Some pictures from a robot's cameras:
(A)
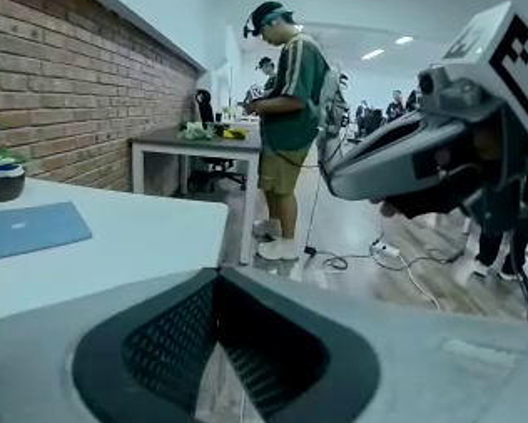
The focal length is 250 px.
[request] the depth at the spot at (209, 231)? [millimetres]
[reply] 437
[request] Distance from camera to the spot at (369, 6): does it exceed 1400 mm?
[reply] yes
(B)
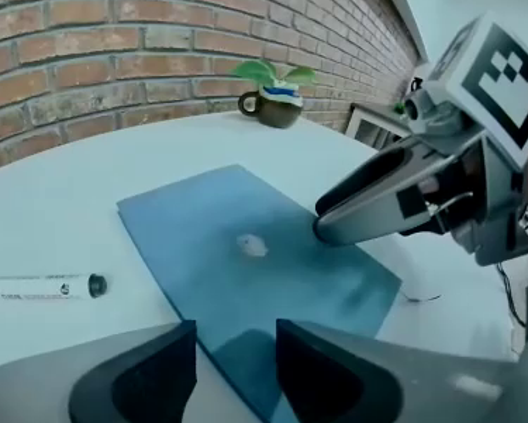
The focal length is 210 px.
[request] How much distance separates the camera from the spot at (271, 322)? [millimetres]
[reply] 121
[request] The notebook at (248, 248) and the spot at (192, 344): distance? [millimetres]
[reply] 85
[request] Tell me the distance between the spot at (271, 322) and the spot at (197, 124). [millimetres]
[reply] 368
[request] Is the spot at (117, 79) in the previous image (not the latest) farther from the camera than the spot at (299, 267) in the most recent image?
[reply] yes
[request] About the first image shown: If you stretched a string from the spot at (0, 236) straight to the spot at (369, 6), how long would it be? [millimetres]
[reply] 3797
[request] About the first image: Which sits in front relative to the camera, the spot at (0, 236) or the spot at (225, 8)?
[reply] spot at (0, 236)
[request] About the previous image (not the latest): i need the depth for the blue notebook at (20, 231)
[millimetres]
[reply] 299
